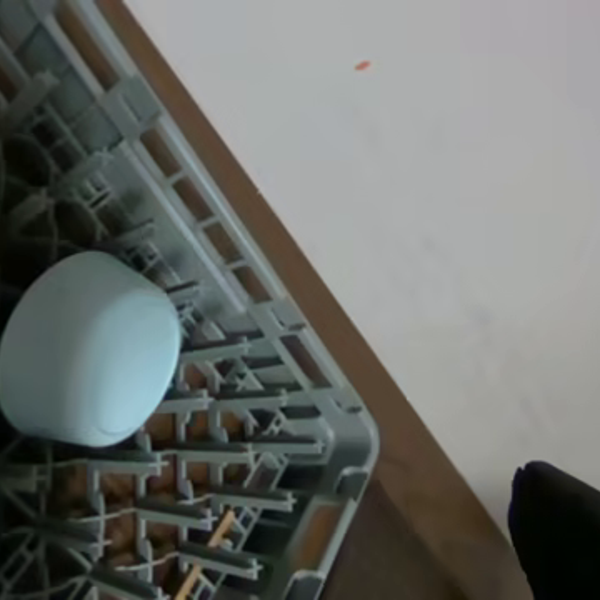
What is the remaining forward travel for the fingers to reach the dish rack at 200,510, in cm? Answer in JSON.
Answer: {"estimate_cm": 19.0}
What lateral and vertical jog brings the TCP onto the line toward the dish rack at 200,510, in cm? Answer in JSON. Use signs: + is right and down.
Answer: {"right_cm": -3.3, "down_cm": 21.1}
